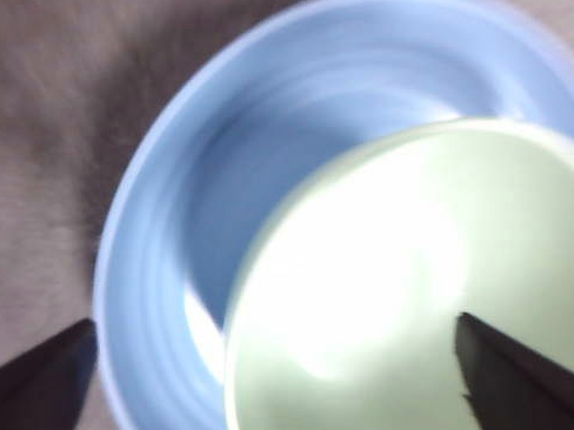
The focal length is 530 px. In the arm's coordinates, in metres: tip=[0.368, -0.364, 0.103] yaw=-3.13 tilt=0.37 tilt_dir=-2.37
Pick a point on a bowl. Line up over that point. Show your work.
Bowl: at (409, 320)
Where the gripper would land: (257, 301)
Gap right in the picture ≈ 0.075 m
Gap up in the picture ≈ -0.029 m
Picture right, in the arm's axes = (cos(yaw), sin(yaw)) = (cos(-3.13), sin(-3.13)) = (-1.000, -0.012)
Picture up, in the arm's axes = (-sin(yaw), cos(yaw)) = (0.012, -1.000)
Move = gap right × picture right + gap up × picture up = 0.075 × (-1.000, -0.012) + (-0.029) × (0.012, -1.000) = (-0.075, 0.028) m
Goal = tip + move = (0.368, -0.364) + (-0.075, 0.028) = (0.293, -0.336) m
Distance to move = √((-0.075)² + 0.028²) = 0.080 m
Already lined up (within 0.02 m)? 0.080 ≥ 0.02, so no
